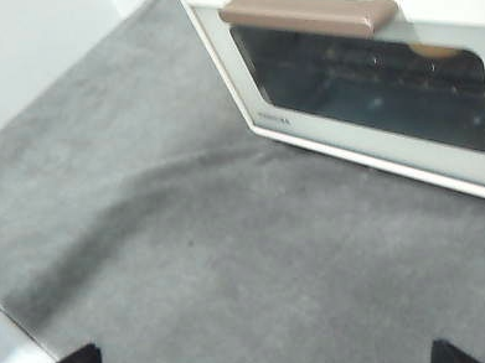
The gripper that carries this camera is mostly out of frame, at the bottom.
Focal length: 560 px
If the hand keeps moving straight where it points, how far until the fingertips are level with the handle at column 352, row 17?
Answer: 0.252 m from the fingertips.
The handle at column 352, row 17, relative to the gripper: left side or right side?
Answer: Hmm, right.
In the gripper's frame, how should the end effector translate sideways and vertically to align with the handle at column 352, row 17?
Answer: Go 0.051 m right and 0.067 m up.
